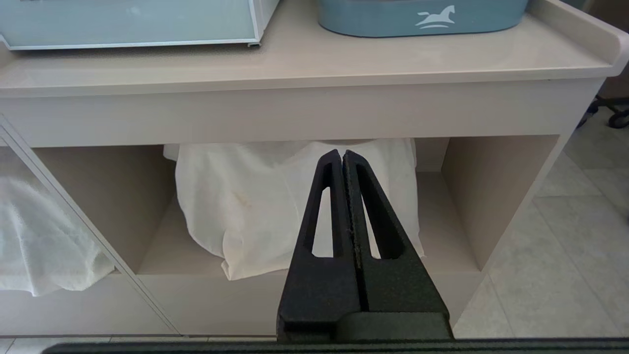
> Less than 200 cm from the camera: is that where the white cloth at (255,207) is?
yes
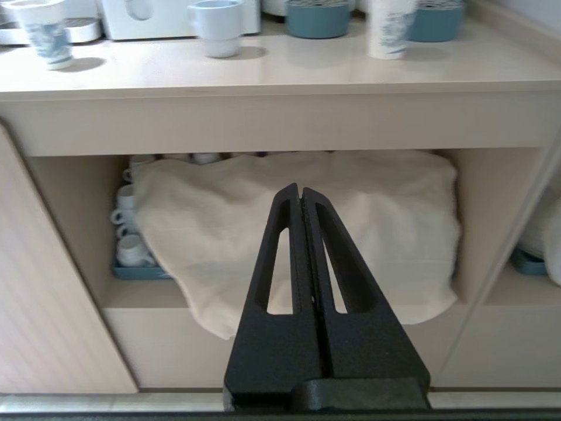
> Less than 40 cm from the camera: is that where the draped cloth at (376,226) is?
no
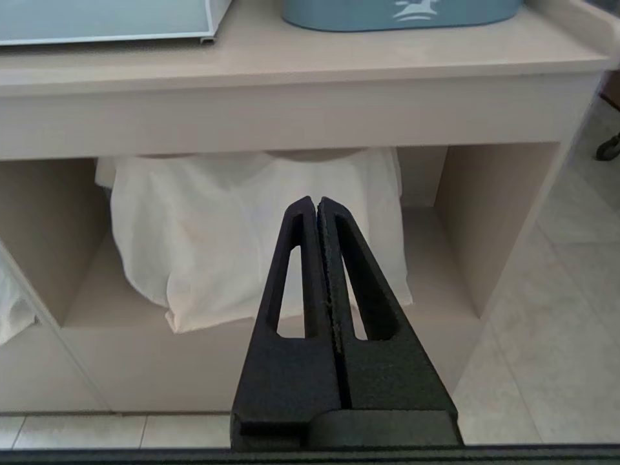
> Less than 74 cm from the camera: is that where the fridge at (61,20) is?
yes
